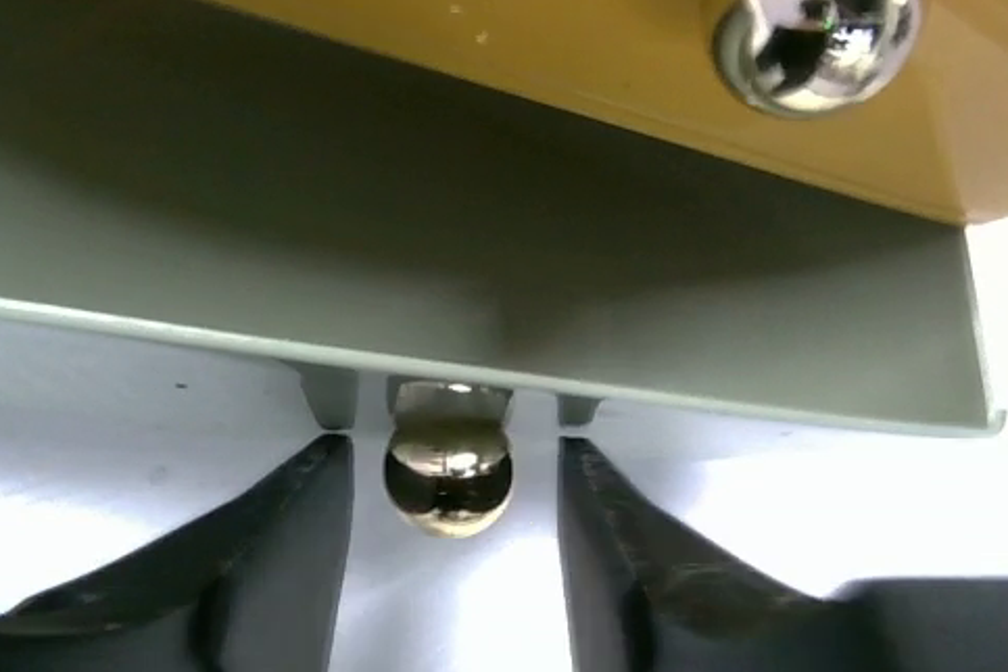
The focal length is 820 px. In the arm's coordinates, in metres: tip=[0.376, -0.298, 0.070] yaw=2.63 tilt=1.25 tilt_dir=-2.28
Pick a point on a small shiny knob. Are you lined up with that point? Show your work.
Small shiny knob: at (814, 5)
Going straight down, the gripper lands at: (451, 454)
Gap right in the image: about -0.008 m (measured in the arm's xy plane; from this camera angle, the point appears right of the landing spot)
Gap up in the image: about 0.029 m
Image right, in the arm's axes = (cos(yaw), sin(yaw)) = (cos(2.63), sin(2.63)) = (-0.872, 0.490)
Image up, in the arm's axes = (-sin(yaw), cos(yaw)) = (-0.490, -0.872)
Move = gap right * image right + gap up * image up = -0.008 * (-0.872, 0.490) + 0.029 * (-0.490, -0.872) = (-0.007, -0.029) m
Goal = tip + move = (0.376, -0.298) + (-0.007, -0.029) = (0.369, -0.327) m
Length of the move = sqrt((-0.007)^2 + (-0.029)^2) = 0.030 m
Lined up (within 0.02 m)? 0.030 >= 0.02, so no
